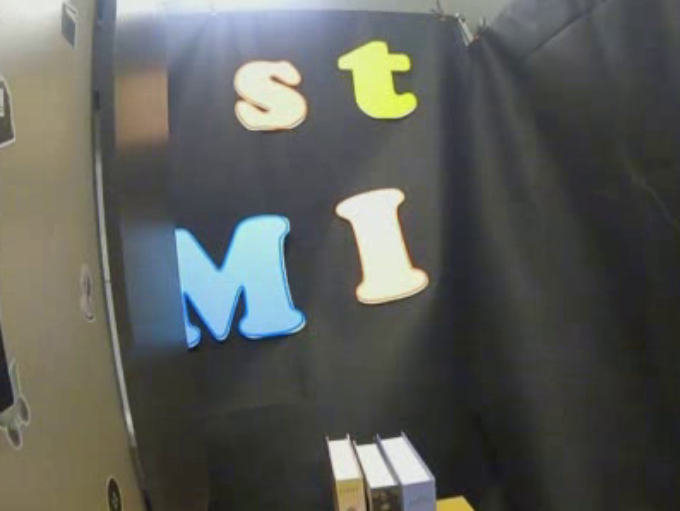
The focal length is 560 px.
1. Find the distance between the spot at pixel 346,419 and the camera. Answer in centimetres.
126.3 cm
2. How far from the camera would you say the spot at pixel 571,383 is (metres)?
1.116 m
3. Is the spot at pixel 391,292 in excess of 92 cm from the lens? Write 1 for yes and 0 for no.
1
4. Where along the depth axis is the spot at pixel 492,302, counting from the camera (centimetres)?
132.1 cm
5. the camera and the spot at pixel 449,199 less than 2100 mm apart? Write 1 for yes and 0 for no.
1
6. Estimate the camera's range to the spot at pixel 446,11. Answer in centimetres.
182.2 cm
